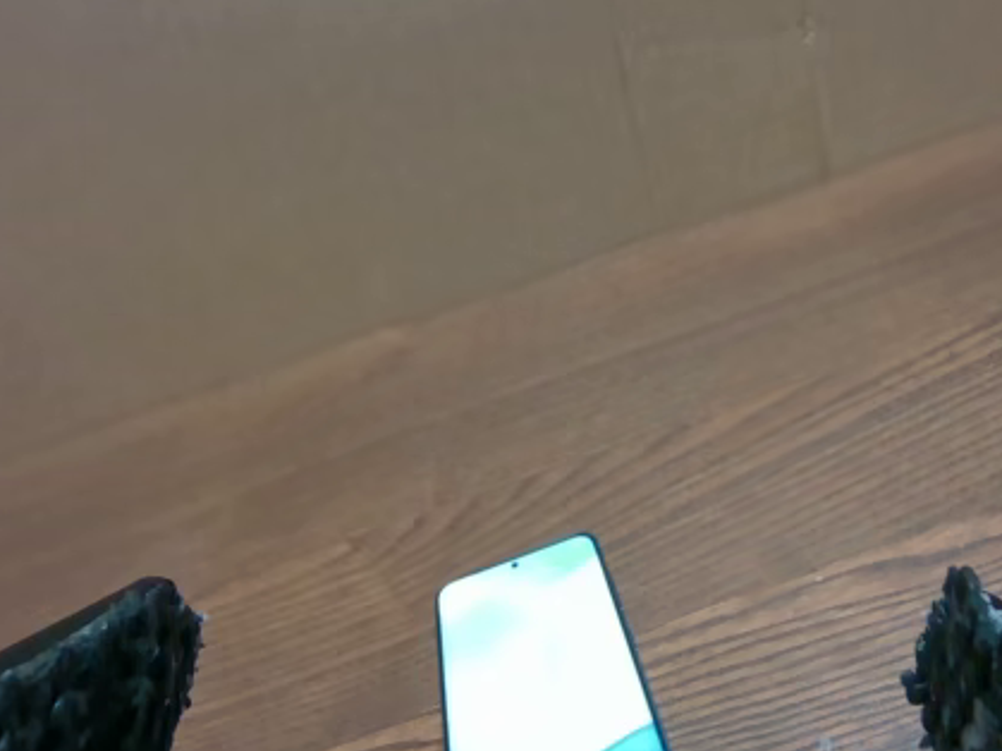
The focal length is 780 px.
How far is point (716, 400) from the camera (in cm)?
42.2
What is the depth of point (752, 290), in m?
0.513
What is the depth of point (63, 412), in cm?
61.6
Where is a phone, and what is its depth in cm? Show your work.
Pixel: (544, 680)
Edge pixels: (446, 715), (634, 652)
Apparent size = sqrt((634 - 446)^2 + (715 - 652)^2) = 198 px
True size ≈ 7.4 cm
Distance from the camera = focal length * true size / apparent size = 780 * 7.4 / 198 = 29.2 cm
